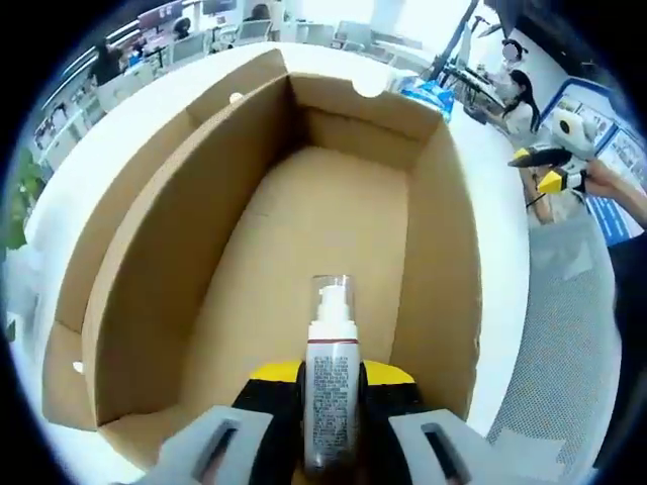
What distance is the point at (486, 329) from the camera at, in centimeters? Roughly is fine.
17 cm

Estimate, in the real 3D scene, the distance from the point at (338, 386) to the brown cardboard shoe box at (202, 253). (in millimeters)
121 mm

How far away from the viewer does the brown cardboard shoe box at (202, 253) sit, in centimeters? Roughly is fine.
13 cm

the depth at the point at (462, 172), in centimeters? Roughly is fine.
11 cm

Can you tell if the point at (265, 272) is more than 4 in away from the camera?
yep

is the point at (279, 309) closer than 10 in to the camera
yep

